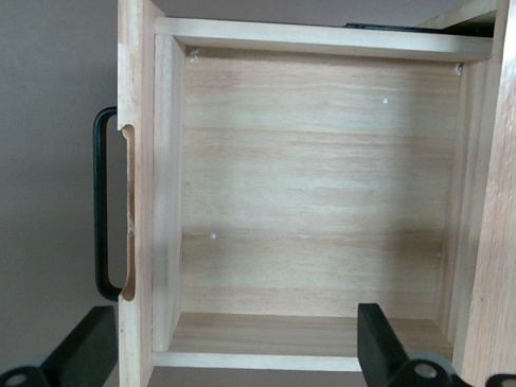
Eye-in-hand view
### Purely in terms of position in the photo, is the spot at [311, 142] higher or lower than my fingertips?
higher

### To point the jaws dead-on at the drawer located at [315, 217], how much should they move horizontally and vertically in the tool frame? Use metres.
right 0.063 metres / down 0.044 metres

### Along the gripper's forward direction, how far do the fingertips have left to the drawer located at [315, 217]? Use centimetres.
23.6 centimetres

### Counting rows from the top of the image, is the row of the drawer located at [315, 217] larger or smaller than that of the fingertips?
smaller

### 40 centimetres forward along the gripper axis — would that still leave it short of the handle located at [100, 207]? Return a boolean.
false

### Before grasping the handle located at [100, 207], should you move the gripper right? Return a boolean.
false

